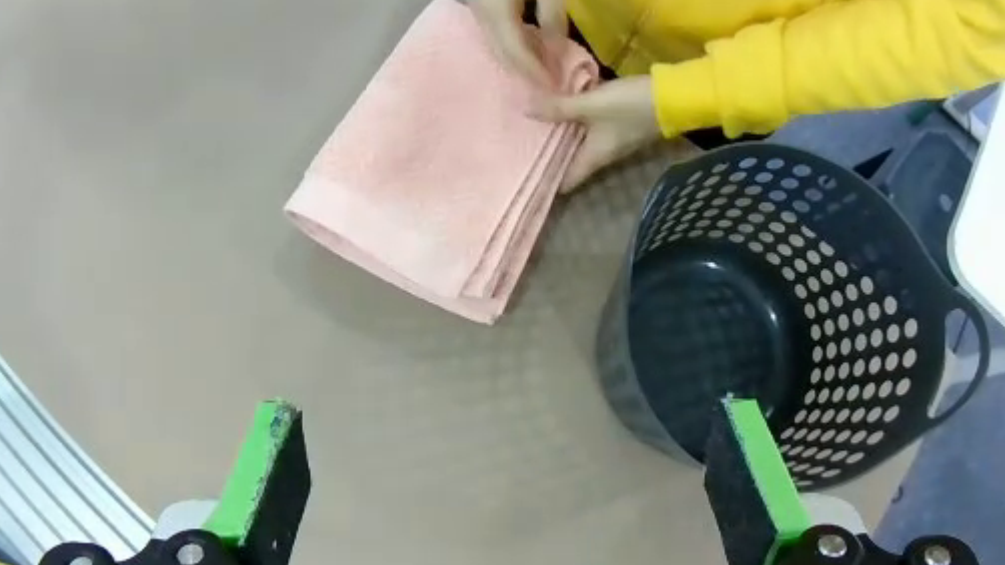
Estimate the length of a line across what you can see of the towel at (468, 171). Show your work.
True size ~ 19.3 cm
Opposite edges: (356, 102), (545, 218)
Apparent size = sqrt((545 - 356)**2 + (218 - 102)**2) = 222 px
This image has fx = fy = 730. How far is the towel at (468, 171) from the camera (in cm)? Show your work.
Distance from the camera = focal length * true size / apparent size = 730 * 19.3 / 222 = 63.5 cm
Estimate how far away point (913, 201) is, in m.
1.208
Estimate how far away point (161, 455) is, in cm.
58.5
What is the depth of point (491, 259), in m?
0.589
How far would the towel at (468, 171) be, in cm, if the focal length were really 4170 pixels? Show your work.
Distance from the camera = focal length * true size / apparent size = 4170 * 19.3 / 222 = 362.5 cm
